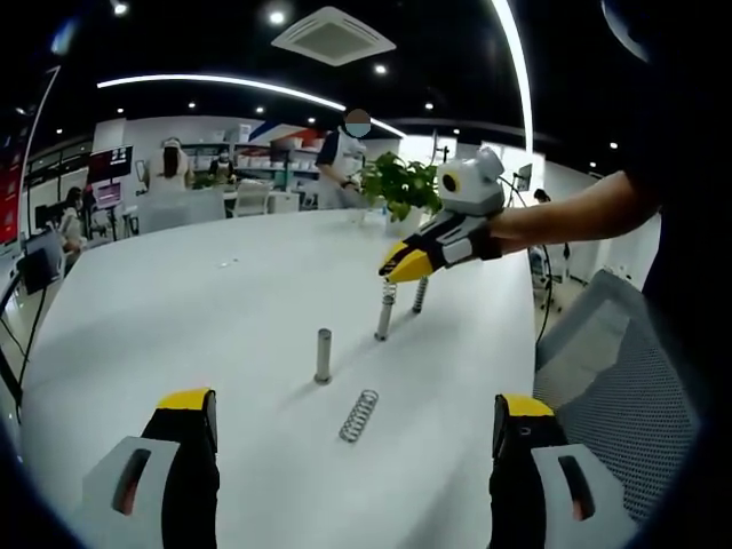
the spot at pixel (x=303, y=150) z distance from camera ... 466.9 cm
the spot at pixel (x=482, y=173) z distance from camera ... 22.6 cm
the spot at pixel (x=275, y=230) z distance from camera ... 82.3 cm
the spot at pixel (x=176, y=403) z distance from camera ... 7.2 cm
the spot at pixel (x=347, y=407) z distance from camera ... 19.3 cm
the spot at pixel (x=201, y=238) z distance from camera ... 65.2 cm
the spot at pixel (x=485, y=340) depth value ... 31.2 cm
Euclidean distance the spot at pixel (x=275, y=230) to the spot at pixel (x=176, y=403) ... 82.5 cm
